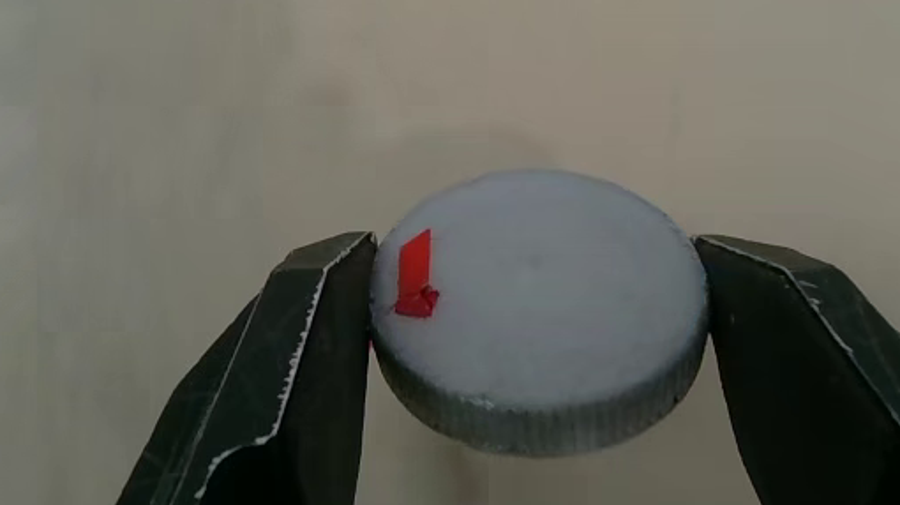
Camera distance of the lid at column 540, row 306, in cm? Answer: 8.4
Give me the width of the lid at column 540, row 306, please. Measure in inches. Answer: 1.6
